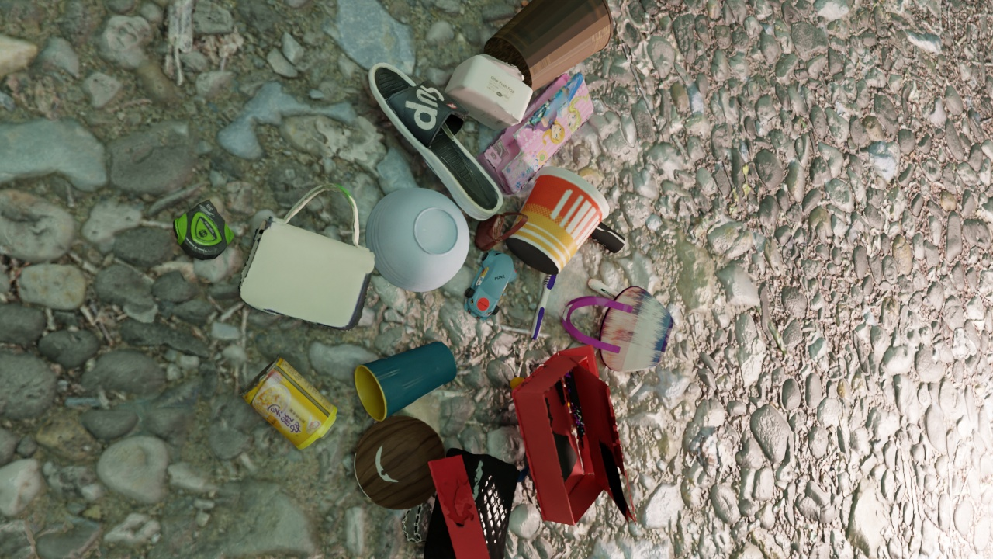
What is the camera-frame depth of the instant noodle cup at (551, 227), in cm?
106.8
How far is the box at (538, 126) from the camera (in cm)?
110.8
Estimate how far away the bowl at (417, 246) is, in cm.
98.4
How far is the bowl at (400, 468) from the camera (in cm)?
94.0
